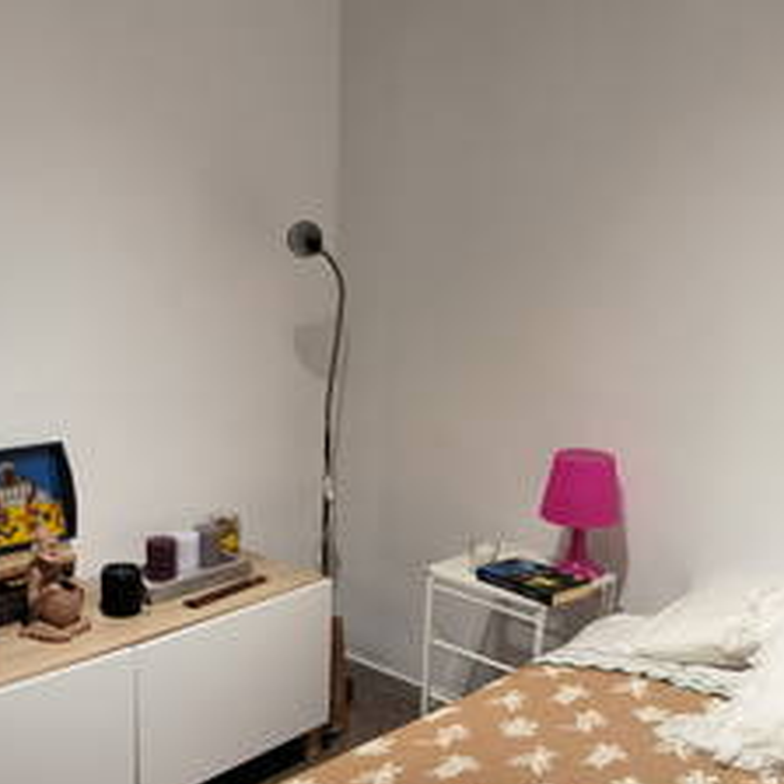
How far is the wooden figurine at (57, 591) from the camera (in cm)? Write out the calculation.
Opposite edges: (43, 527), (37, 640)
Actual size: about 23.8 cm
Apparent size = sqrt((43 - 37)^2 + (640 - 527)^2) = 113 px
Focal length: about 1160 px
Distance from the camera = focal length * actual size / apparent size = 1160 * 23.8 / 113 = 244.3 cm
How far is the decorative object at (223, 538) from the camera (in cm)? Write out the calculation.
Opposite edges: (220, 514), (220, 563)
Actual size: about 12.4 cm
Apparent size = 563 - 514 = 49 px
Distance from the camera = focal length * actual size / apparent size = 1160 * 12.4 / 49 = 293.6 cm
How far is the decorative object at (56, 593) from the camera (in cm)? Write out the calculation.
Opposite edges: (53, 533), (46, 641)
Actual size: about 22.6 cm
Apparent size = sqrt((53 - 46)^2 + (641 - 533)^2) = 108 px
Distance from the camera = focal length * actual size / apparent size = 1160 * 22.6 / 108 = 242.7 cm
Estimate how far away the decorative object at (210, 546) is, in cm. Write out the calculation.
Opposite edges: (208, 519), (212, 567)
Actual size: about 11.8 cm
Apparent size = sqrt((212 - 208)^2 + (567 - 519)^2) = 48 px
Distance from the camera = focal length * actual size / apparent size = 1160 * 11.8 / 48 = 285.2 cm
